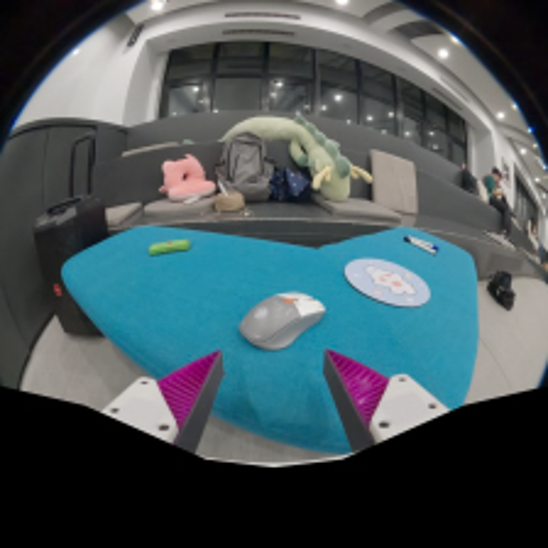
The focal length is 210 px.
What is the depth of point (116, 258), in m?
0.470
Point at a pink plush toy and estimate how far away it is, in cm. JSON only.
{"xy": [184, 179], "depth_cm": 115.7}
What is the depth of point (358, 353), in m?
0.242
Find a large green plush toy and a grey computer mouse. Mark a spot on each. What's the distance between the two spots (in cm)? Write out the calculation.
Large green plush toy: pixel (331, 172), depth ≈ 105.5 cm
Grey computer mouse: pixel (277, 321), depth ≈ 25.2 cm
Difference across the image ≈ 68.4 cm
Depth difference = 105.5 − 25.2 = 80.3 cm
Straight-line distance = √(difference across the image² + depth difference²) = √(68.4² + 80.3²) = 105.5 cm
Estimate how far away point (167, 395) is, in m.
0.090
